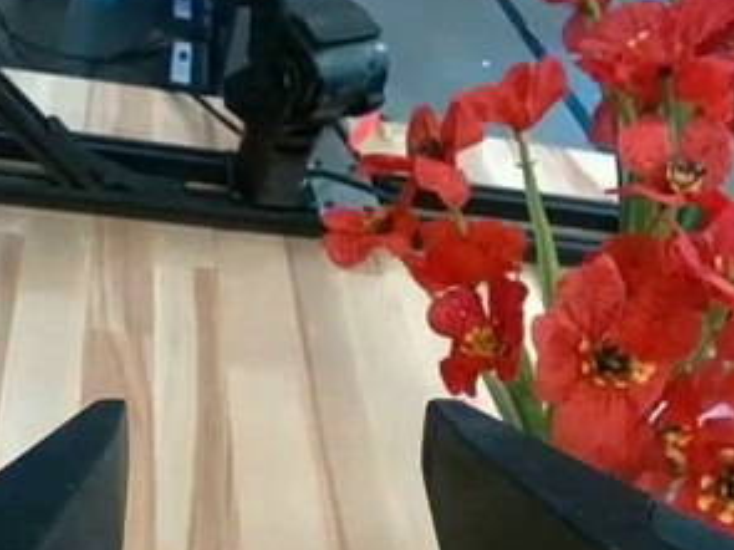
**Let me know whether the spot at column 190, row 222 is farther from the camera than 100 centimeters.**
no

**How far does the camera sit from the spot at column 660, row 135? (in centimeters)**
Estimated at 19.0 centimeters.

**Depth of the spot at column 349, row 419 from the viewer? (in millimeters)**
Approximately 489 millimeters.

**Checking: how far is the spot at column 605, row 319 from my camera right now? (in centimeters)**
Roughly 16.7 centimeters.

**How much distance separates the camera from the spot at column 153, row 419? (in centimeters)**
Roughly 43.9 centimeters.

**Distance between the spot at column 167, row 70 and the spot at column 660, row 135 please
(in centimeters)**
Estimated: 171.9 centimeters.

